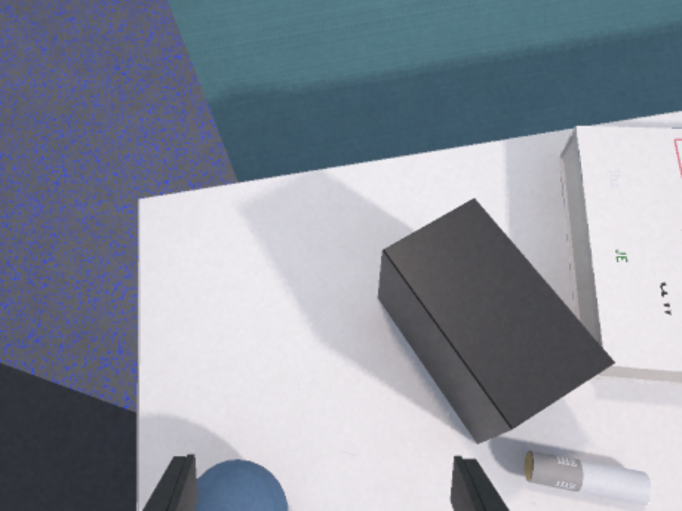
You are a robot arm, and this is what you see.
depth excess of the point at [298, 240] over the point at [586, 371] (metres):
0.100
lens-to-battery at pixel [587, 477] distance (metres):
0.243
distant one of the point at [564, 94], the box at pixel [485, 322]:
point at [564, 94]
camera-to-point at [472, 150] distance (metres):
0.334
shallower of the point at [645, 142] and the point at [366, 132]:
point at [645, 142]
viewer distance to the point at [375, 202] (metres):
0.321
